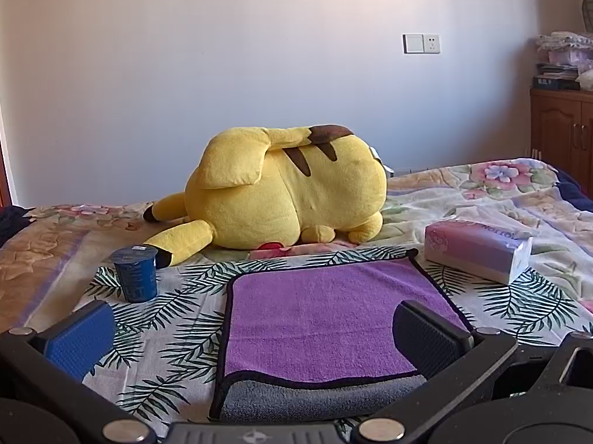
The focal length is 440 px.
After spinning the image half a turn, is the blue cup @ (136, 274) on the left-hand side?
no
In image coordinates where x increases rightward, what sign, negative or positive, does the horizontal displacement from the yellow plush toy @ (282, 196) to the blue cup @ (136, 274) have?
negative
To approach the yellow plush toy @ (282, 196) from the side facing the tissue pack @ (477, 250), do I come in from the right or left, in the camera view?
right
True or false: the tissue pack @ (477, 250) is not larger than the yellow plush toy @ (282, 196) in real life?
true
